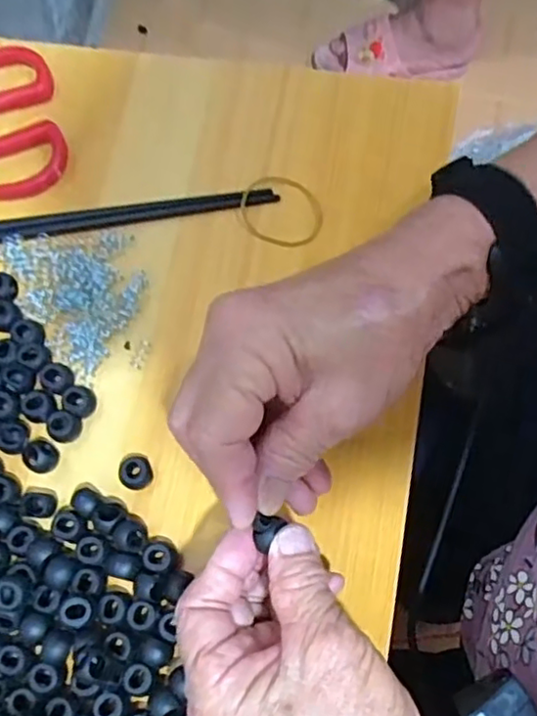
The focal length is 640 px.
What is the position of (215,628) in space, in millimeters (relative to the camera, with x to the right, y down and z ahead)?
(-22, 112, 251)

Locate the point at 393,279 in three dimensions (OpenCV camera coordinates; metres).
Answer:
(0.048, -0.028, 0.248)

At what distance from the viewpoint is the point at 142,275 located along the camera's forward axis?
1.295 ft

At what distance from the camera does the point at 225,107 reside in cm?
44.4

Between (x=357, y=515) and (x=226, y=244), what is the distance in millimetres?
181

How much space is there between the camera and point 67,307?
388mm

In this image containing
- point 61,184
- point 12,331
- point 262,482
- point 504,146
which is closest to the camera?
point 262,482

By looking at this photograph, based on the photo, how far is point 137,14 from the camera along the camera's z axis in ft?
4.11

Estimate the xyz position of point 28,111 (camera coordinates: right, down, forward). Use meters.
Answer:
(-0.147, -0.148, 0.453)

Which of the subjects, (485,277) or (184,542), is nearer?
(485,277)

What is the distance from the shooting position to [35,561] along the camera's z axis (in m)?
0.32

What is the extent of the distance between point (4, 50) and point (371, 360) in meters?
0.36

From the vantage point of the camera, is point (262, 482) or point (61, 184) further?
point (61, 184)

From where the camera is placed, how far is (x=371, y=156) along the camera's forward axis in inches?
16.46

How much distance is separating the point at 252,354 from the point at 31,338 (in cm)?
19.0

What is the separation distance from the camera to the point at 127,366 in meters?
0.38

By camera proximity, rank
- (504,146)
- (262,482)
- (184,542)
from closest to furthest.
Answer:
(262,482), (184,542), (504,146)

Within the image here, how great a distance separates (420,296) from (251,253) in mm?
169

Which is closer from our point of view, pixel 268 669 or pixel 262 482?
pixel 268 669

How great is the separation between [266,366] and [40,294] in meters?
0.21

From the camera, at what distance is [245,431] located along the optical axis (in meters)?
0.25

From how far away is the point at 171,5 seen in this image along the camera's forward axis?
125.6 centimetres

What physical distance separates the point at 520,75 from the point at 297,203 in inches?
34.58
